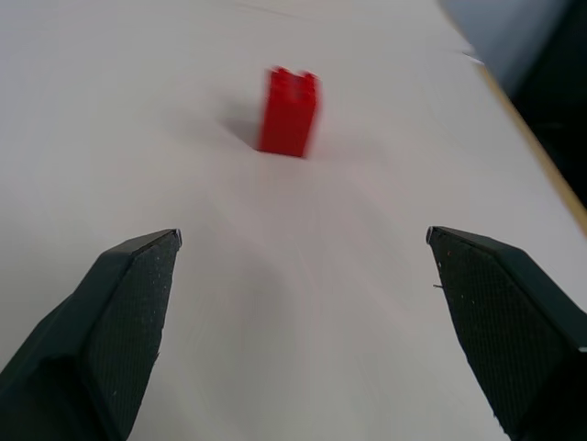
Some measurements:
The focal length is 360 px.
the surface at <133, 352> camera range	0.071 metres
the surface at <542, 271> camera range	0.069 metres
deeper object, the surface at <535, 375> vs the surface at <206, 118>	The surface at <206, 118>
